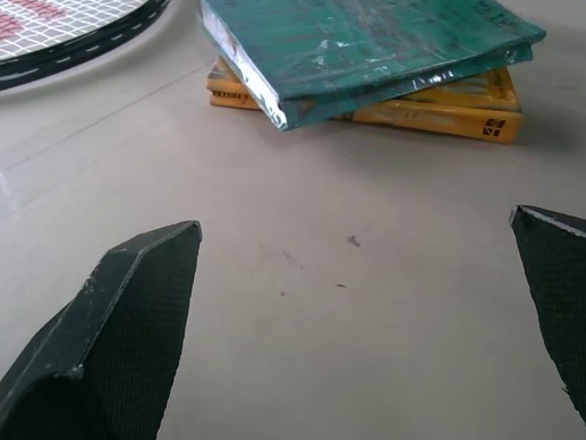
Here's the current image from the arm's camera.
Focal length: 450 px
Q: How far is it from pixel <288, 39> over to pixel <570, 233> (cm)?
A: about 24.7 cm
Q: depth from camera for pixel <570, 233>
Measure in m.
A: about 0.077 m
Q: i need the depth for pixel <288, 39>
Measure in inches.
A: about 11.3 in
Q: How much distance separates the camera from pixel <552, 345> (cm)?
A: about 8.3 cm
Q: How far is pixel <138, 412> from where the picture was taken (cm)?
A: about 7.1 cm
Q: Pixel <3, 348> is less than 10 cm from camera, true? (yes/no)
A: no
